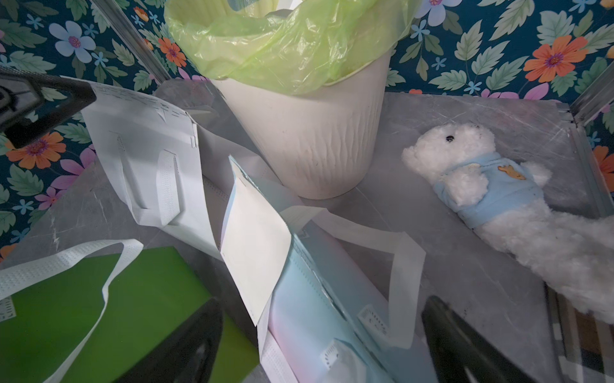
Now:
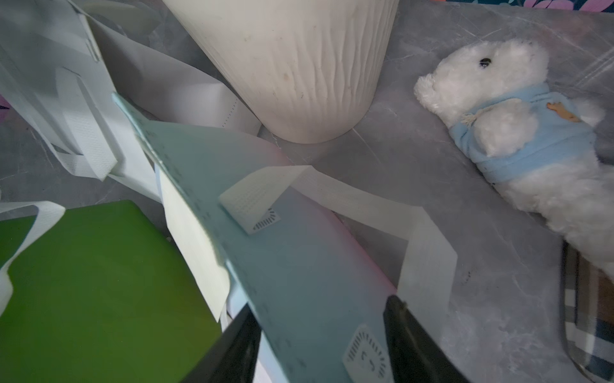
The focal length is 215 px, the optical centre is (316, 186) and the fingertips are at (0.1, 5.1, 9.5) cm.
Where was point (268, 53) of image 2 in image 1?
[296, 138]
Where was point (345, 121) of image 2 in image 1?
[349, 181]
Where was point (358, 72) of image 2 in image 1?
[357, 147]
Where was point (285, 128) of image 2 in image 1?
[302, 186]
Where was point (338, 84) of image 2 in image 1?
[343, 155]
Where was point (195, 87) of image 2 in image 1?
[241, 159]
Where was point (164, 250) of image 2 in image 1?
[198, 288]
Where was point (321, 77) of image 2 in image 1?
[331, 151]
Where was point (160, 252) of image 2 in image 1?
[194, 291]
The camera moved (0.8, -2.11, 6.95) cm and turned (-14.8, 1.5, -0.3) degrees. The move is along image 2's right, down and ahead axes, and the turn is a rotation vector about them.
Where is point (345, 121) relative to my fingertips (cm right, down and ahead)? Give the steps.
Match in image 1: (349, 181)
Lens distortion: small
Corrected for the turn = (349, 181) rotated by (14.8, -1.5, 0.3) degrees = (345, 124)
Shift in y = 124 - 121 = 3 px, too small to triangulate
Depth ~ 31.3 cm
Right of the camera ~ 4.2 cm
Down from the camera ~ -8.8 cm
From the fingertips = (right, down, depth) - fingertips = (4.2, -8.8, 31.3) - (0.1, 5.1, 9.5) = (4.1, -13.9, 21.8) cm
Would closing now pinch that exact spot? no
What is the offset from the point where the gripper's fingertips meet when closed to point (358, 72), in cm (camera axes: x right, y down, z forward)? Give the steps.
Match in image 1: (357, 147)
Lens distortion: small, but non-square pixels can throw off triangulation
Depth ~ 22.8 cm
Right of the camera ~ 4.4 cm
Down from the camera ~ -11.3 cm
From the fingertips = (right, down, depth) - fingertips = (4.4, -11.3, 22.8) - (0.1, 5.1, 9.5) = (4.3, -16.4, 13.3) cm
Would closing now pinch that exact spot? no
